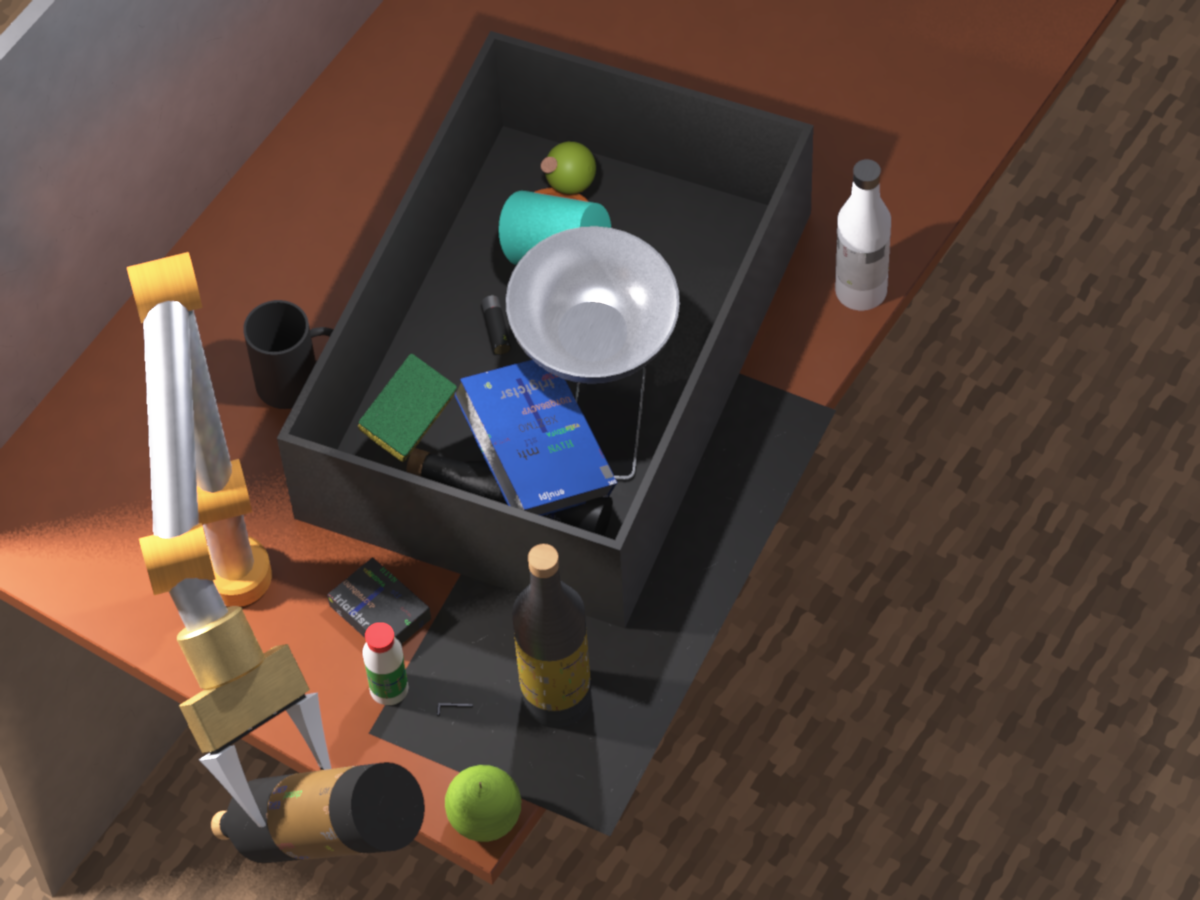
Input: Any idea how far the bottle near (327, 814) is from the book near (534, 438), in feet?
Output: 1.9
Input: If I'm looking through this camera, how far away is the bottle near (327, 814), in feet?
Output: 11.4
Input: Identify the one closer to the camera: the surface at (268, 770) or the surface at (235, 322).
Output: surface at (235, 322)
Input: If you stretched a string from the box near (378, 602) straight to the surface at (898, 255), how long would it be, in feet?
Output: 2.5
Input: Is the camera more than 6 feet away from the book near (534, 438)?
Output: Yes.
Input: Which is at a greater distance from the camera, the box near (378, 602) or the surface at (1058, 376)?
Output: surface at (1058, 376)
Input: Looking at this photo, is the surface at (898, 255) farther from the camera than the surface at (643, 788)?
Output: No.
